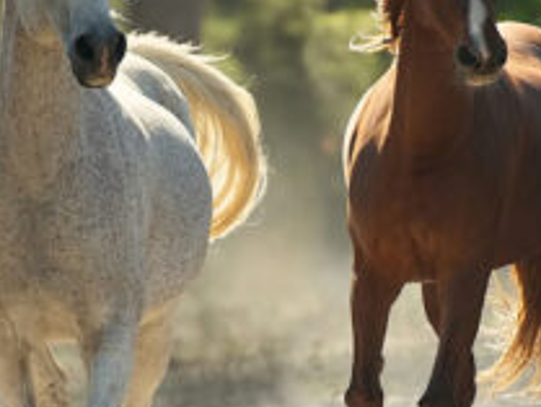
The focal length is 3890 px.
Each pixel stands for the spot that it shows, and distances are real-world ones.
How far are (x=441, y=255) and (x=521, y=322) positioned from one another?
7.99 ft

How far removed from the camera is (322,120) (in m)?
50.2

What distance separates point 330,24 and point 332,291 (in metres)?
16.3

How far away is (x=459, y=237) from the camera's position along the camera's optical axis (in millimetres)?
14214

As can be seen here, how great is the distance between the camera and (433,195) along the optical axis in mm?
14174

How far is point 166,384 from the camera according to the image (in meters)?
23.4

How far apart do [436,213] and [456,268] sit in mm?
221

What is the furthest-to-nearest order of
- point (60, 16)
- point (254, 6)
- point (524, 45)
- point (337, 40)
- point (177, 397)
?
point (254, 6) > point (337, 40) > point (177, 397) > point (524, 45) > point (60, 16)

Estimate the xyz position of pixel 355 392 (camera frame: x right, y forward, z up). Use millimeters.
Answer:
(324, 14768, -718)

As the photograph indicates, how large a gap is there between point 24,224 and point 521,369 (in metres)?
5.37

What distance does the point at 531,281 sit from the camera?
16.8 meters

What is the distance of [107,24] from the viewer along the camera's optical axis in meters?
10.8

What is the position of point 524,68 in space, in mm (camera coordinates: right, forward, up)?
(1047, 16092, 556)

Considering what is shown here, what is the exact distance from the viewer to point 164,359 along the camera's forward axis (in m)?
13.9

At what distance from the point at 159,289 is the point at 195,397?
30.7 ft

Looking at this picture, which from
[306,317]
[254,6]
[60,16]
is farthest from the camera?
[254,6]

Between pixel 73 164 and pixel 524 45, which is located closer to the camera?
pixel 73 164

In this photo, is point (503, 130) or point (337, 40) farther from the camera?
point (337, 40)

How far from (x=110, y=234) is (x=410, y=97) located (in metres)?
2.57

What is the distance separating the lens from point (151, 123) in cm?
1382

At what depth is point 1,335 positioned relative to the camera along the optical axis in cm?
1220

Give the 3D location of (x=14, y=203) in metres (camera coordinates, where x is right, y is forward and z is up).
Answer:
(-0.78, 11.84, 0.00)

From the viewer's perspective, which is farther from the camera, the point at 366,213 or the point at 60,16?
the point at 366,213
